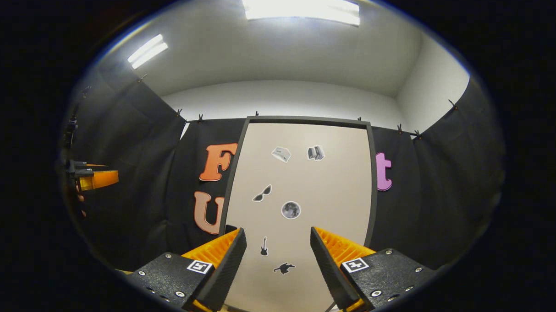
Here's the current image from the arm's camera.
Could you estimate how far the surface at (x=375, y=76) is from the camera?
57.0 inches
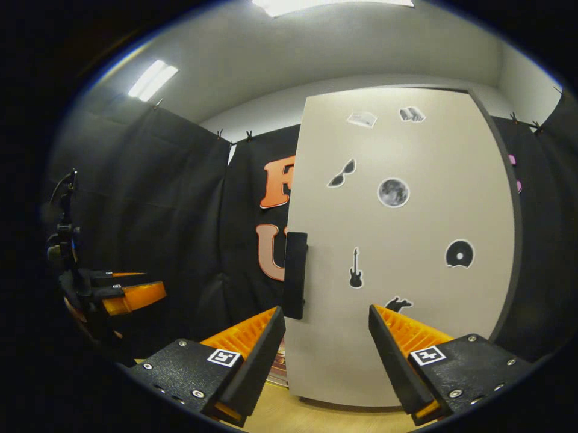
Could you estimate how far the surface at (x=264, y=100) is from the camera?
84.7 inches
